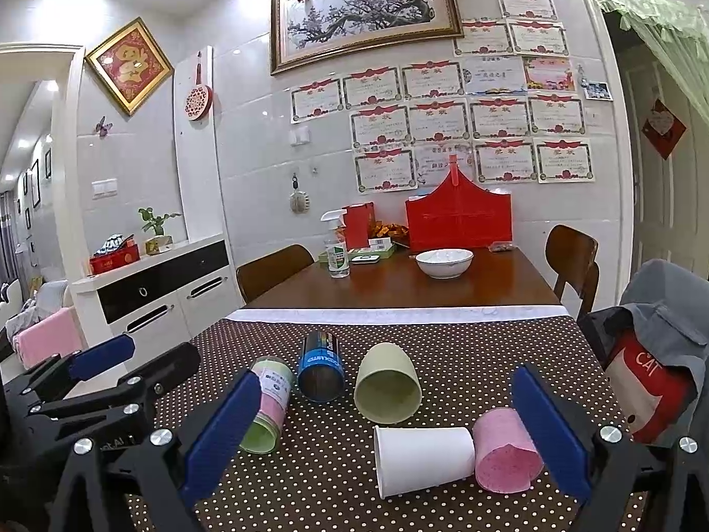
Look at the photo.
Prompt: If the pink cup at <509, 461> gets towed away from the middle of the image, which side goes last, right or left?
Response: left

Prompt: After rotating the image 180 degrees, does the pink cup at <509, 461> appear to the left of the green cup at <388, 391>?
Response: yes

